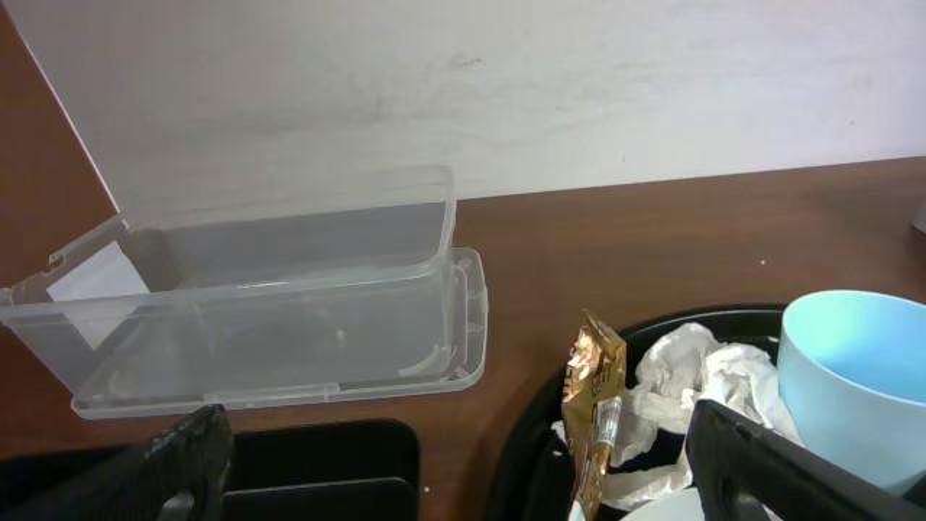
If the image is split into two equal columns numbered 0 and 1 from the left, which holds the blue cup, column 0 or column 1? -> column 1
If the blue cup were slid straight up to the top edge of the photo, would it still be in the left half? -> no
